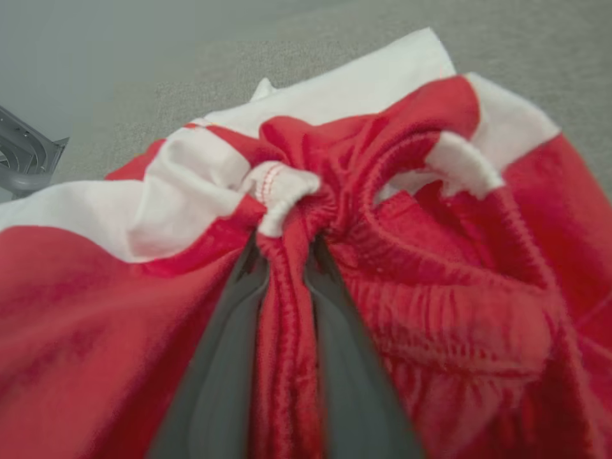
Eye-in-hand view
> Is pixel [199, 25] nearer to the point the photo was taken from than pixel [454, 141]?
No
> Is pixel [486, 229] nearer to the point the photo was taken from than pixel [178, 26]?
Yes
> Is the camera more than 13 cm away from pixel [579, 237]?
No
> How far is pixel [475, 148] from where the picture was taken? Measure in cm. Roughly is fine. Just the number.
10
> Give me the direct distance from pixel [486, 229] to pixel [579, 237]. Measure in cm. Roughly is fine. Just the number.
2
